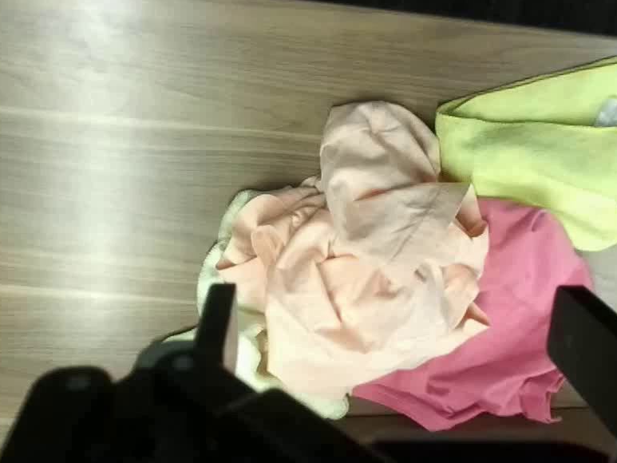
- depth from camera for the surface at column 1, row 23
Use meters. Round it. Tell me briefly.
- About 0.44 m.
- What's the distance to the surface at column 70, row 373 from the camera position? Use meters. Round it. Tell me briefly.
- Looks like 0.10 m.
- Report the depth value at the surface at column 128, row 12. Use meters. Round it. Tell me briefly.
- Somewhere near 0.45 m.
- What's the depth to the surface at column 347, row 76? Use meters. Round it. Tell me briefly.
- Close to 0.49 m.
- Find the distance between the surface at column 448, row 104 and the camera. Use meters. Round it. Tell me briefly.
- That's 0.50 m.
